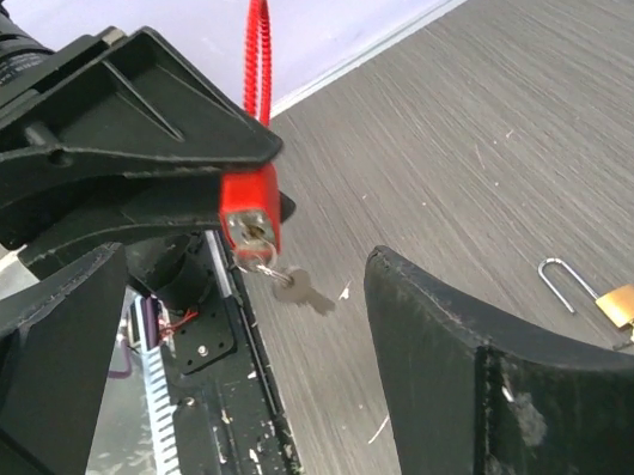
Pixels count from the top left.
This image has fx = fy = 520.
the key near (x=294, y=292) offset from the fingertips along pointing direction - 18.4 cm.
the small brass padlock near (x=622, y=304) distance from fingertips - 38.1 cm.
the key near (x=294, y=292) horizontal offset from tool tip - Right: 4.8 cm.
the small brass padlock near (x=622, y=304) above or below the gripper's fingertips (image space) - Below.
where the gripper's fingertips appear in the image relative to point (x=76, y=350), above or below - Above.
